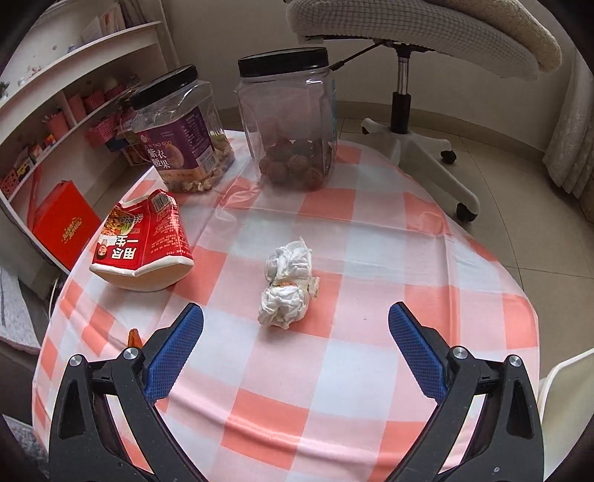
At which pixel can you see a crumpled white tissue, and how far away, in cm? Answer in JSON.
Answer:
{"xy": [287, 287], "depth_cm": 16.0}

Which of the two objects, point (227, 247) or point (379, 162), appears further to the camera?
point (379, 162)

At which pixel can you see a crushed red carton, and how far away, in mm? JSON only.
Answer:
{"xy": [143, 244], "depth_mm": 198}

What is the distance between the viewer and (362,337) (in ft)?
0.52

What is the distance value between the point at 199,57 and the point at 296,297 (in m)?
1.27

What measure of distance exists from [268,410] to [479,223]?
0.70 metres

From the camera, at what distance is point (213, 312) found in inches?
7.30

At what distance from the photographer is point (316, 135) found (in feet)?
0.73

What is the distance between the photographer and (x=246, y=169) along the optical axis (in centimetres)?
30.2

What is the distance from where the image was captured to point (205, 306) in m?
0.19

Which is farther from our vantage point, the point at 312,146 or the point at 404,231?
the point at 312,146

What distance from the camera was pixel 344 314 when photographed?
0.564 ft

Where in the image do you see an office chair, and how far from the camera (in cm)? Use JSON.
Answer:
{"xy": [404, 74], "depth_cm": 40.0}

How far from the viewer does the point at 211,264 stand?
0.21 metres

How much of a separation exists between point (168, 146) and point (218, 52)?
3.311 feet

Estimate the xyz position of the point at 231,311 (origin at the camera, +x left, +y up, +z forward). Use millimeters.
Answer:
(57, -59, 185)

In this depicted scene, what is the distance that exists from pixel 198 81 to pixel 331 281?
10.85 inches

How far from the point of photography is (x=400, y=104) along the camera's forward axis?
1.536ft

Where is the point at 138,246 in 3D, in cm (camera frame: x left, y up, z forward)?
(16.5, -0.4, 19.7)

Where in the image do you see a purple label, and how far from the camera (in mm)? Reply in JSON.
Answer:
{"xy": [182, 136], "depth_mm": 221}

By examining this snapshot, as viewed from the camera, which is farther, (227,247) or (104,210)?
(104,210)
